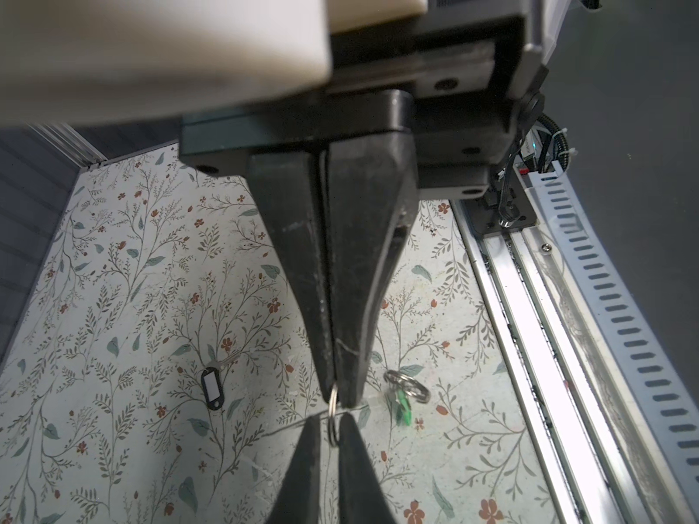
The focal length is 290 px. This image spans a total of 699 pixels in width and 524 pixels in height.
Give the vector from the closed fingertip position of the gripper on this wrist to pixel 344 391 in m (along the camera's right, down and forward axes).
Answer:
(0.006, -0.012, 0.003)

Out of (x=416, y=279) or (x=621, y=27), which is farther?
(x=621, y=27)

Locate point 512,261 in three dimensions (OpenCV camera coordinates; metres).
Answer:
(0.185, 0.000, 0.354)

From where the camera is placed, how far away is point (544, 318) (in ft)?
1.061

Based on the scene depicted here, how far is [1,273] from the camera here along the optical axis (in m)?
0.467

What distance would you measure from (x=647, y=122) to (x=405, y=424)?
1.495ft

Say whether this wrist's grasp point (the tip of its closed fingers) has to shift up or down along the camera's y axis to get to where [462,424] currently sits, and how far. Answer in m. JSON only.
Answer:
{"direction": "down", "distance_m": 0.096}

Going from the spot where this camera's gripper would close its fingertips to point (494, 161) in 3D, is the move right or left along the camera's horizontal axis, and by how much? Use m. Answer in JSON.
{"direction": "right", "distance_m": 0.058}

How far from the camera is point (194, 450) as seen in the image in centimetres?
32.3

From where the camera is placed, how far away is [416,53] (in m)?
0.074

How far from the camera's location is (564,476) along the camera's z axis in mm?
269

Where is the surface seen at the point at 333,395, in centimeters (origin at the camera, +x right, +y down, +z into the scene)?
(-0.6, 4.2, 9.8)

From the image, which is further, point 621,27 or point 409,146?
point 621,27

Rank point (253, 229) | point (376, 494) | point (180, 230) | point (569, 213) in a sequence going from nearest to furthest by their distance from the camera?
point (376, 494) → point (569, 213) → point (253, 229) → point (180, 230)

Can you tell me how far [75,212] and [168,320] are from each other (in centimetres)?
36.8

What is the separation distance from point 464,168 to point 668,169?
413 millimetres

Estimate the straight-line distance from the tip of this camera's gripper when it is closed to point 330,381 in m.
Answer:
0.014

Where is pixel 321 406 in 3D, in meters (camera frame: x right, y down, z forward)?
(-0.032, 0.148, 0.321)

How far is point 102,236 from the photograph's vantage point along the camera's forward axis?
50.2cm

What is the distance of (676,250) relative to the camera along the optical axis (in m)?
0.327

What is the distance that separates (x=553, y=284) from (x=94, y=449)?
570 mm

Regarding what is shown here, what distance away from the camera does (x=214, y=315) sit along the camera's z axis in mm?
393

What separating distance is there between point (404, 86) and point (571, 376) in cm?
32.7

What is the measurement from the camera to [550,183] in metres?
0.385

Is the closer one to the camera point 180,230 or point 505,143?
point 505,143

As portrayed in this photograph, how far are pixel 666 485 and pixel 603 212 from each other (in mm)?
245

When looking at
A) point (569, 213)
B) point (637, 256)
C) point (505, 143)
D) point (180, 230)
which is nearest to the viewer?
point (505, 143)
